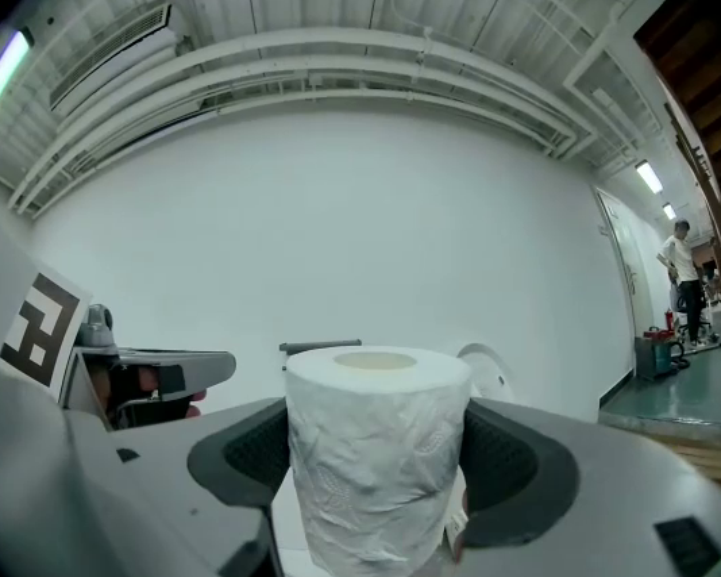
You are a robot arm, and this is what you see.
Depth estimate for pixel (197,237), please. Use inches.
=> about 34.3 in
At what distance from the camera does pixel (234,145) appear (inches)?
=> about 40.2 in
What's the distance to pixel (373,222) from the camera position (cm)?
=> about 95.4 cm
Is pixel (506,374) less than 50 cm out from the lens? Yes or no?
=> no
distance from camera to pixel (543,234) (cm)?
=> about 106.3 cm
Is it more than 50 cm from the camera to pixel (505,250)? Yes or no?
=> yes
